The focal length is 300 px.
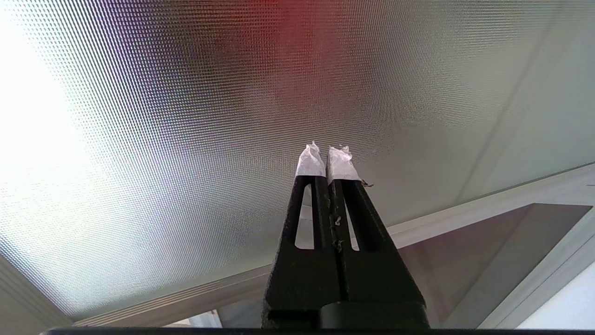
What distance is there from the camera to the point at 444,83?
0.876 feet

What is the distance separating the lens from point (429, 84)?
26.6 centimetres

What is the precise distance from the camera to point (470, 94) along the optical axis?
27.9 cm

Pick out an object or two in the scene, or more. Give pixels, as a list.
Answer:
- smaller dark glass panel (488, 260)

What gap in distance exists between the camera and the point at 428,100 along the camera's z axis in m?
0.276
